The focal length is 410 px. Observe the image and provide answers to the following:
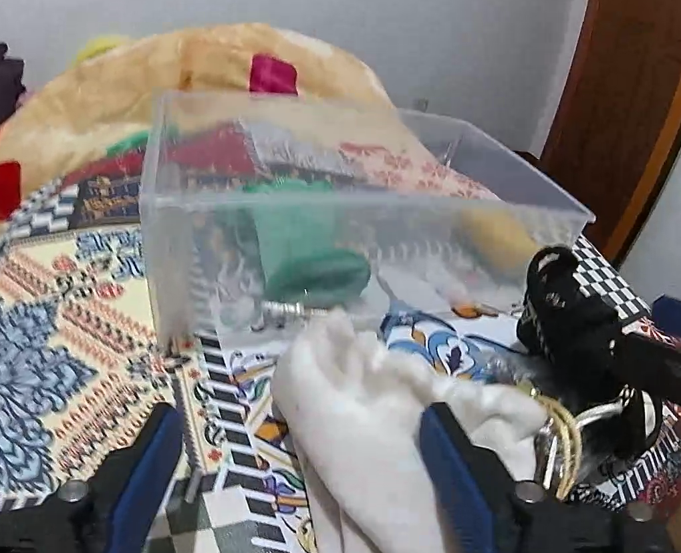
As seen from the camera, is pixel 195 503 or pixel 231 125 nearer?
pixel 195 503

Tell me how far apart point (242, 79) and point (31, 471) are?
24.77 inches

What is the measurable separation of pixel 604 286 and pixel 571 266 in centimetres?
22.1

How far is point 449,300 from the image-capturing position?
0.763 feet

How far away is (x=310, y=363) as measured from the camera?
0.451 feet

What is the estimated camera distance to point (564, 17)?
1.61 meters

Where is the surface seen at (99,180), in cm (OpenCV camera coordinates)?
(-19.5, -8.2, 28.9)

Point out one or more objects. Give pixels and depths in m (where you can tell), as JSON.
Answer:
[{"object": "patchwork bedspread", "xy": [48, 340], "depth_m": 0.158}, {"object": "yellow sponge", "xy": [492, 234], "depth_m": 0.203}, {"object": "wooden door", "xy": [636, 40]}, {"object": "clear plastic bin", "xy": [195, 274]}, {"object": "white cloth pouch", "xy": [382, 461], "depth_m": 0.110}]

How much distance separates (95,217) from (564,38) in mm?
2381

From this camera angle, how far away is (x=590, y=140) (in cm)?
175.7

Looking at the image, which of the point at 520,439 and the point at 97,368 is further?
the point at 97,368

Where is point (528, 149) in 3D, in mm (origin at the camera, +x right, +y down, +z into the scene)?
(1124, -757, 2178)

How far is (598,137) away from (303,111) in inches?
80.45

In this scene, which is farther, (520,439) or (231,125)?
(231,125)

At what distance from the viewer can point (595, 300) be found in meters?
0.14

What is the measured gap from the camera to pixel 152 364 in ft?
0.54

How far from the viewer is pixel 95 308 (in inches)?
7.17

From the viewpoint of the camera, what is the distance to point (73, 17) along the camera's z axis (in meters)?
0.94
